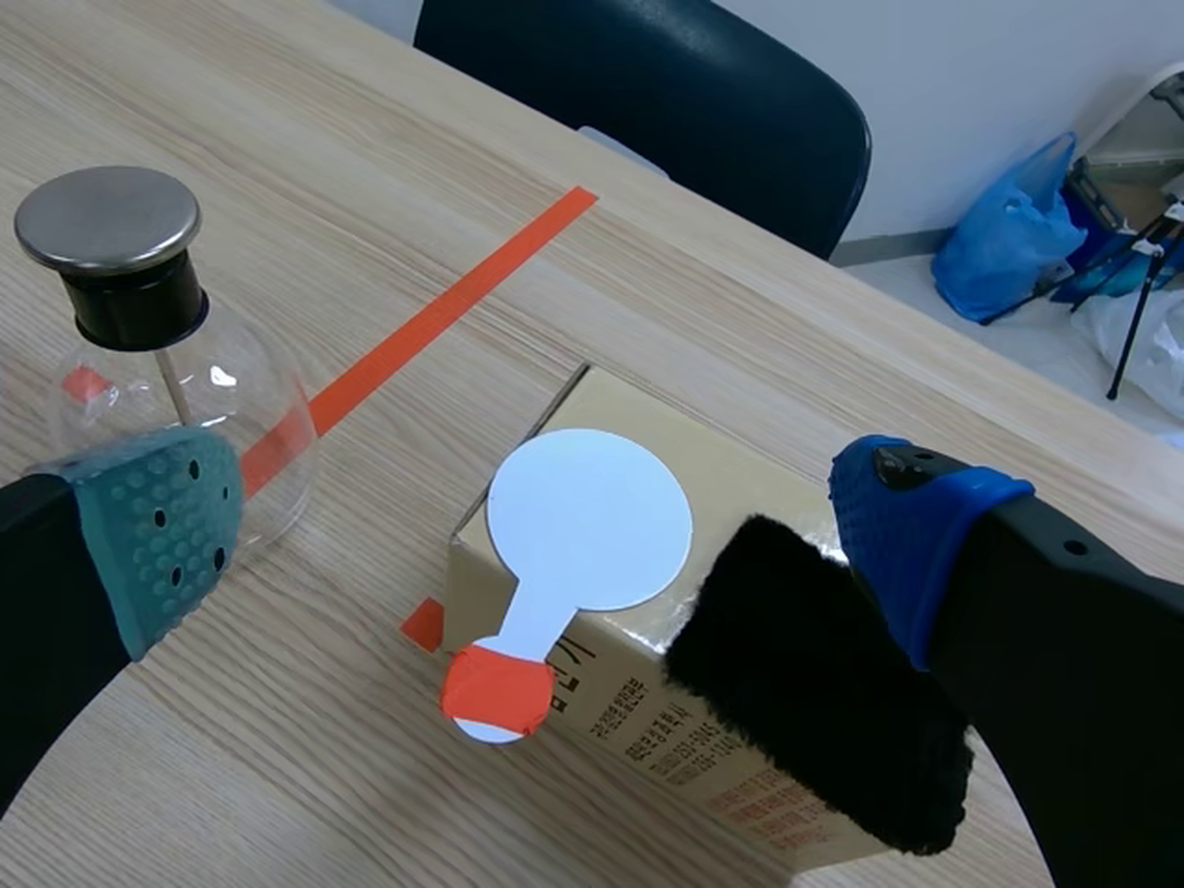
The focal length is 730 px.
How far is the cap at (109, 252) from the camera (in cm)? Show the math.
Real size ~ 6.1 cm
Edge pixels: (104, 166), (116, 347)
Apparent size = sqrt((116 - 104)**2 + (347 - 166)**2) = 181 px
Depth = focal length * real size / apparent size = 730 * 6.1 / 181 = 24.6 cm
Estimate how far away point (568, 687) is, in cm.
27.3
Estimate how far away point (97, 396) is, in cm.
25.4
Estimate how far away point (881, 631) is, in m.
0.244
